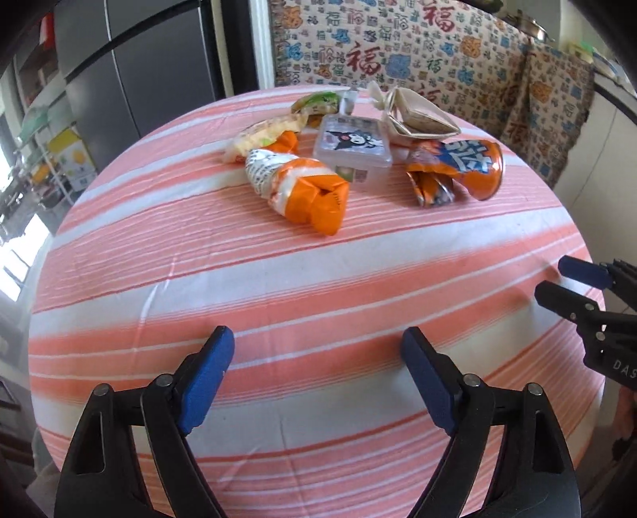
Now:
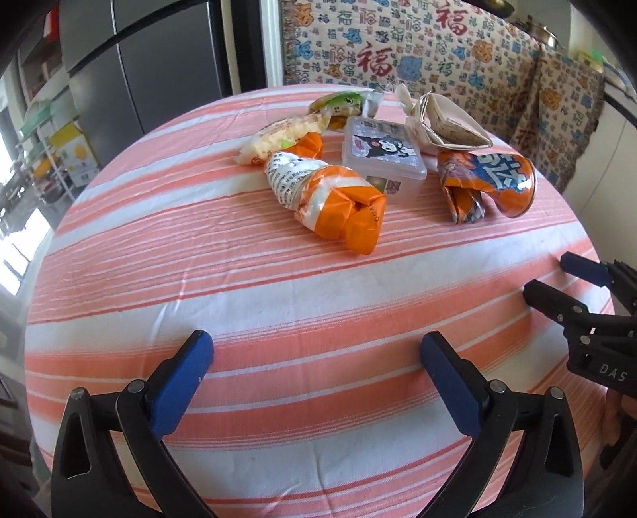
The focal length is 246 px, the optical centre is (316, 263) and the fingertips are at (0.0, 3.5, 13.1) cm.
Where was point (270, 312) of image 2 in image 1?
[244, 287]
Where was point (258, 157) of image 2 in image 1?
[240, 156]
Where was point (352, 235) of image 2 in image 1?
[316, 217]
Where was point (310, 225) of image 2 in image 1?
[281, 211]
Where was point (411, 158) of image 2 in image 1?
[378, 148]
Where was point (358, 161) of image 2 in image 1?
[326, 153]
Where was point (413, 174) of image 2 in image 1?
[378, 163]
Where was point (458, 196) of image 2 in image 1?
[423, 181]
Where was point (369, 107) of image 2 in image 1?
[346, 105]
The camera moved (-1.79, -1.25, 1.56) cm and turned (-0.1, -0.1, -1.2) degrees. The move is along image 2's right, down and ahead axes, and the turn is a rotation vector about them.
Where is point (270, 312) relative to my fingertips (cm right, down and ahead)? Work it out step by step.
Same point in image 1: (244, 287)
Lens distortion: small
Corrected for the turn = (244, 287) rotated by (0.1, 0.1, 1.2) degrees = (244, 285)
Parallax in y = 285 - 312 = -27 px
Pixels from centre = 285 - 263 = 22 px
Depth = (focal length * move down - pixels from centre * move ahead) / parallax = (246 * (-1.25) - 22 * 1.56) / (-27) = (-307.5 - 34.32) / (-27) = -341.82 / (-27) = 12.7 cm
Right of the camera = (x - centre x) * depth / focal length = (270 - 316) * 12.7 / 246 = -2.4 cm
Down from the camera = (y - centre y) * depth / focal length = (312 - 263) * 12.7 / 246 = 2.5 cm
From the fingertips = (right, down, depth) - fingertips = (-2.4, 2.5, 12.7) - (0.0, 3.5, 13.1) = (-2.4, -1.0, -0.4) cm
Between the fingers? maybe
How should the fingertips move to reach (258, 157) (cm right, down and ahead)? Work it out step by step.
Same point in image 1: (240, 156)
Lens distortion: too large to triangulate
Depth by eye: about 19.0 cm
Right of the camera: about -4.9 cm
Down from the camera: about -8.9 cm
From the fingertips = (right, down, depth) - fingertips = (-4.9, -8.9, 19.0) - (0.0, 3.5, 13.1) = (-4.9, -12.4, 5.9) cm
Between the fingers? no
